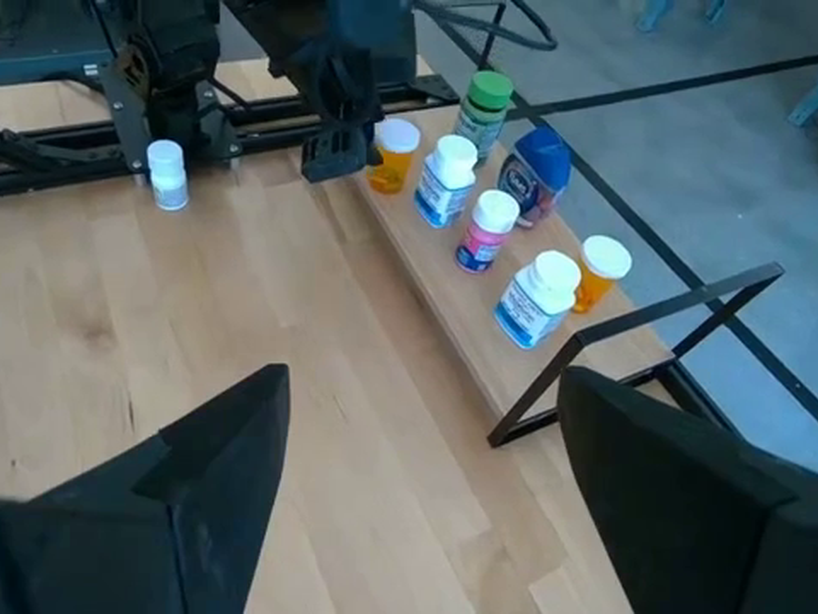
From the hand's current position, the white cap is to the right.
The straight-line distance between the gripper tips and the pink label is 41.5 cm.
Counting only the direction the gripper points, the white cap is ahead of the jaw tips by 37.7 cm.
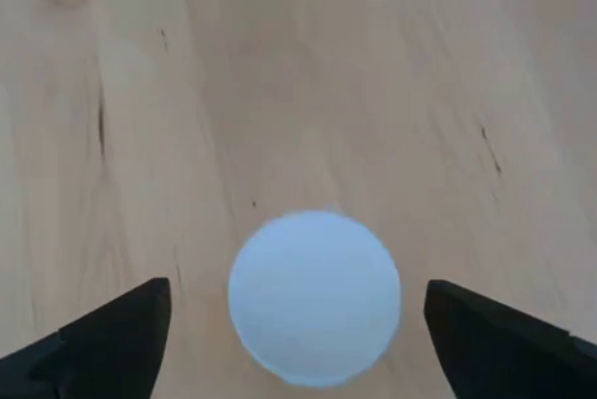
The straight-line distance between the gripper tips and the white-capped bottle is 0.4 cm.
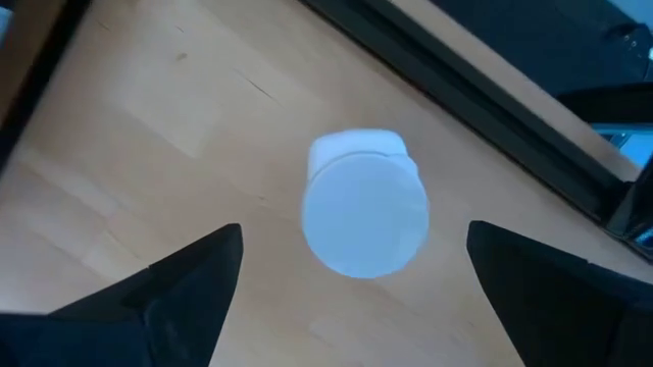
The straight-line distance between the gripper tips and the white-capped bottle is 1.7 cm.
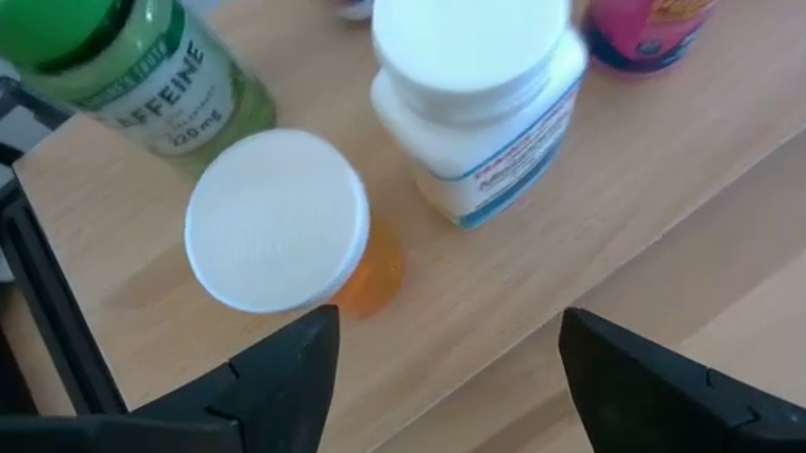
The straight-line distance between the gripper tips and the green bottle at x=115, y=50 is 10.7 cm.
